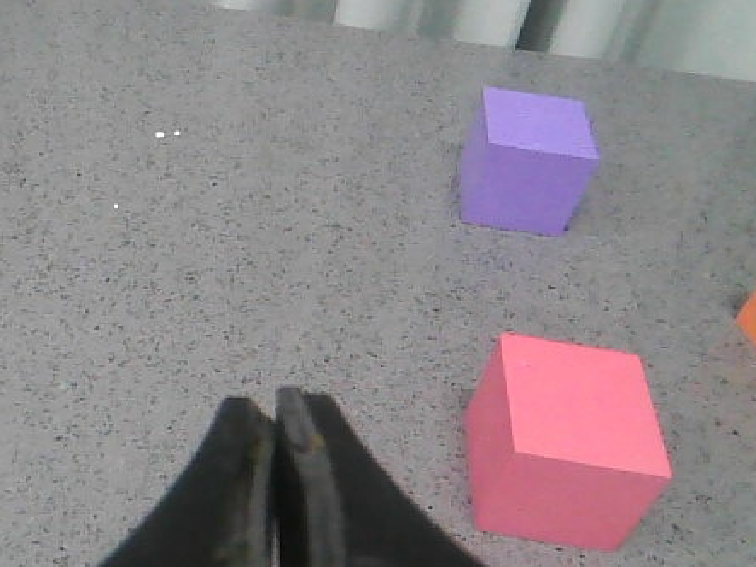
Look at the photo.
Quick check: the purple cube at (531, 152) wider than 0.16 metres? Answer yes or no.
no
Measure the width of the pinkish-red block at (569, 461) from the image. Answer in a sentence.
The real-world width of the pinkish-red block at (569, 461) is close to 0.085 metres.
